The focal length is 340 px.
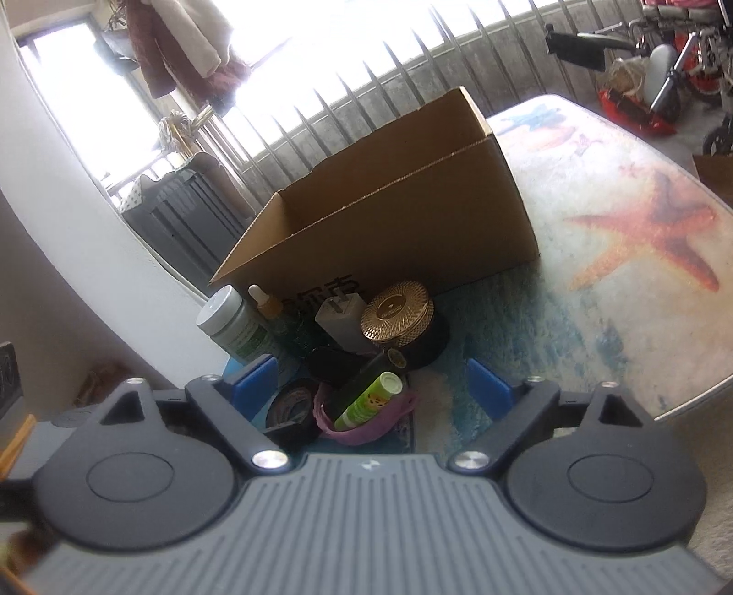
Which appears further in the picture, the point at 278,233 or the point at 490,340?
the point at 278,233

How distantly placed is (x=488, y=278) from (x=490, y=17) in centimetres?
162.0

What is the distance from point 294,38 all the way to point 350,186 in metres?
1.501

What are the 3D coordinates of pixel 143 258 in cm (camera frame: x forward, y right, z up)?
(94.4, -74.9, 7.5)

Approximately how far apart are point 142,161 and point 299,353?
206.3 centimetres

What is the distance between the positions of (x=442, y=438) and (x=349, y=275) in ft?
0.535

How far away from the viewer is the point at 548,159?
1.177ft

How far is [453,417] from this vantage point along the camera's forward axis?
20.9 centimetres

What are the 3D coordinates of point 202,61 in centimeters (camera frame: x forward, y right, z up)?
(102.3, -66.8, 87.0)

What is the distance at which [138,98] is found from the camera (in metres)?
1.740

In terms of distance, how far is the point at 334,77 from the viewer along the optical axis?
61.95 inches

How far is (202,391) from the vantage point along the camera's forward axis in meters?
0.077

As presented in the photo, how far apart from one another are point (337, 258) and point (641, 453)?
0.268 metres

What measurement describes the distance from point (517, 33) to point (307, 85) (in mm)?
1132

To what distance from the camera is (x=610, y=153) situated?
0.294 metres

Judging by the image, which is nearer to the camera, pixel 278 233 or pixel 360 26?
pixel 278 233

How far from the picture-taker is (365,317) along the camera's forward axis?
0.267 metres

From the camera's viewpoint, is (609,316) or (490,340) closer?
(609,316)

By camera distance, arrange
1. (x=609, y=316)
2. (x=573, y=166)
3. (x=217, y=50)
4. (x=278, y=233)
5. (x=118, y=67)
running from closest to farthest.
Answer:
(x=609, y=316), (x=573, y=166), (x=278, y=233), (x=217, y=50), (x=118, y=67)

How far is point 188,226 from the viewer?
1.212 metres

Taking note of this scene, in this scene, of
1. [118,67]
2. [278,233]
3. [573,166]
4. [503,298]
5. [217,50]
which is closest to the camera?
[503,298]

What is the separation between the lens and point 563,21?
109.0cm

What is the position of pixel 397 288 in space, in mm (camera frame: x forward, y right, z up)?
(268, 21, -6)
